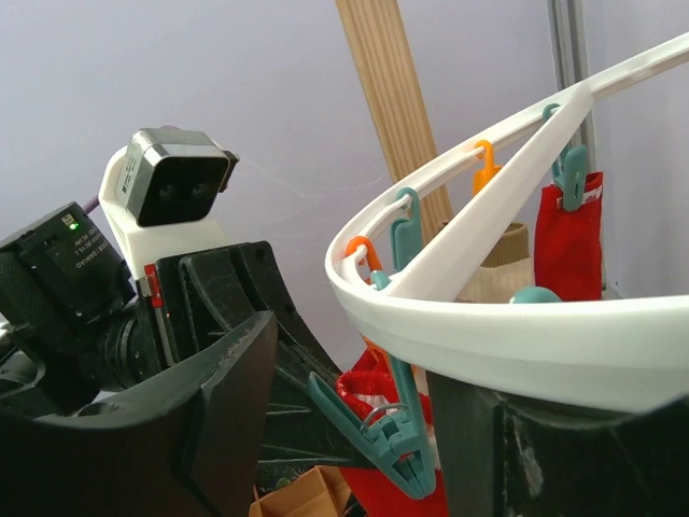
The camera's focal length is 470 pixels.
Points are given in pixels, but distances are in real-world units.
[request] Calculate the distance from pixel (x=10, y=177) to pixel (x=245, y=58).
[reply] 345 mm
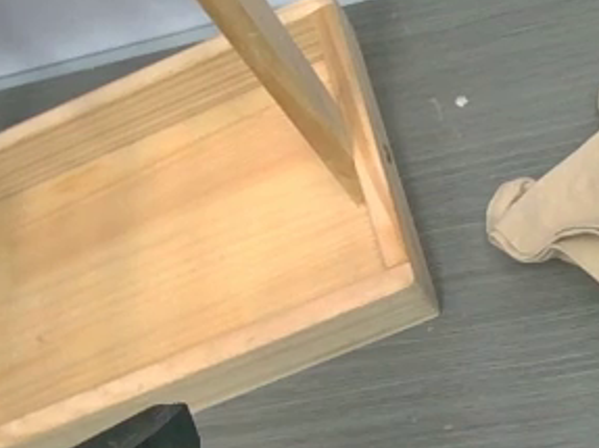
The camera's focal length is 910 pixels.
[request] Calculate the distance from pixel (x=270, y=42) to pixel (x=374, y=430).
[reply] 230 mm
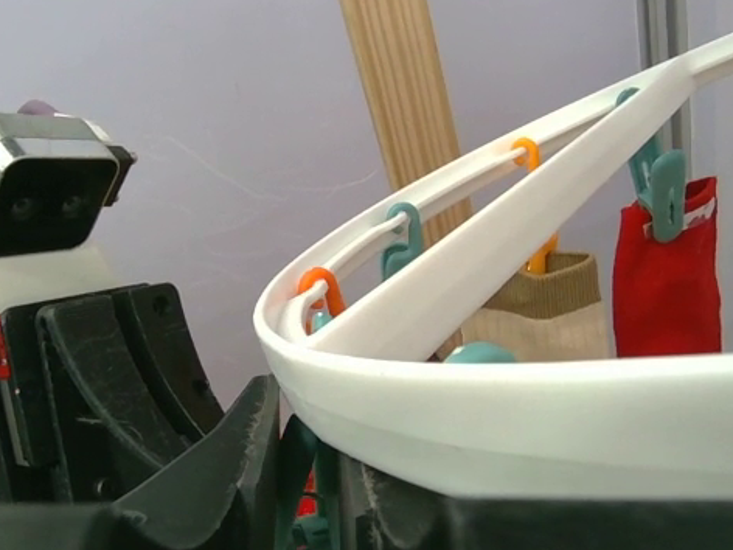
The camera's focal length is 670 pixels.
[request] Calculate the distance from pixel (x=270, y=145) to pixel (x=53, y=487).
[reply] 478 mm
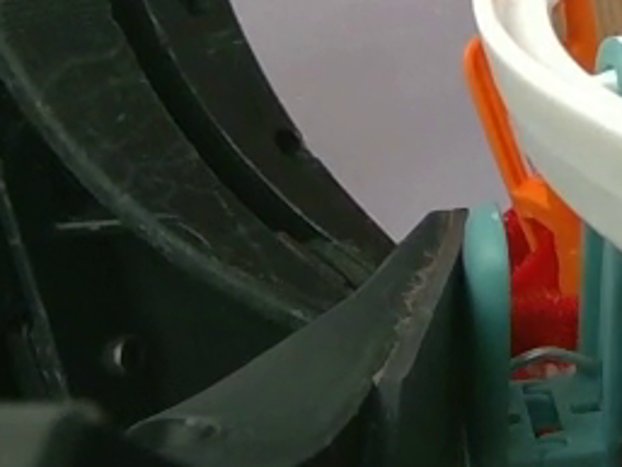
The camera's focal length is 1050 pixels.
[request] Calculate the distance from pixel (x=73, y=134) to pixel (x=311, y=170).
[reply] 42 mm
